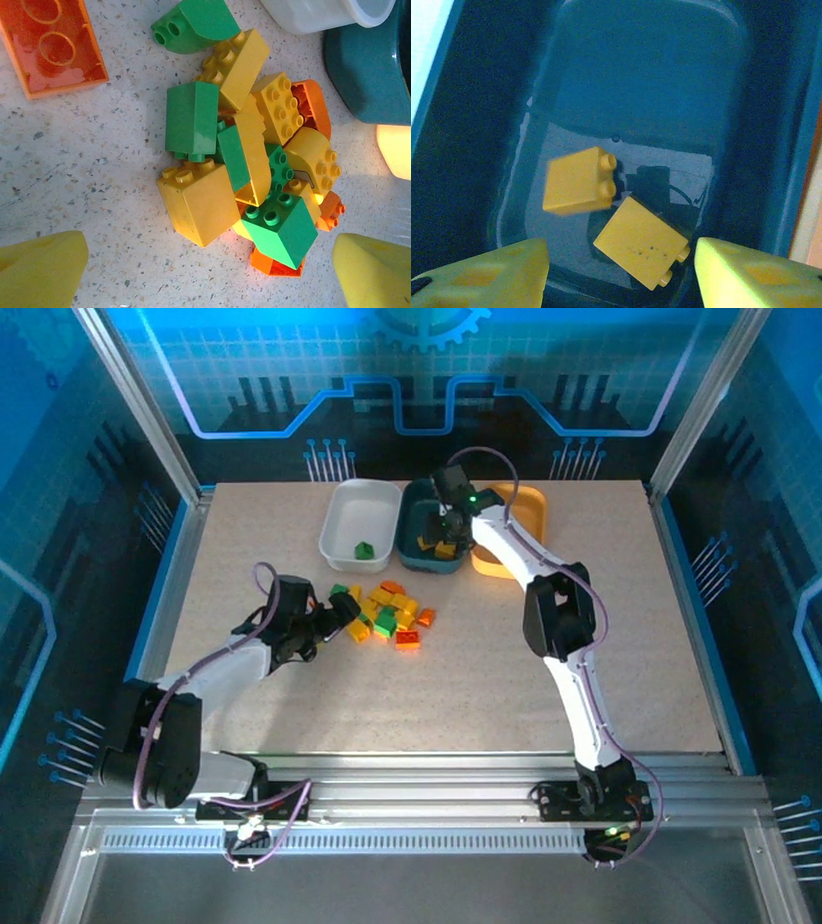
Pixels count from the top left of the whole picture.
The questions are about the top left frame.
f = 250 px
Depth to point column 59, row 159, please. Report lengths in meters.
0.122

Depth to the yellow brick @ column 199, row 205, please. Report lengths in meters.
0.135

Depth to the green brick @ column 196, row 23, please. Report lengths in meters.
0.125

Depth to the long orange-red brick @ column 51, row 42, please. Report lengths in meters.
0.101

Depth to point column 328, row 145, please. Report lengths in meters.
0.198

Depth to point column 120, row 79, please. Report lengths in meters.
0.136

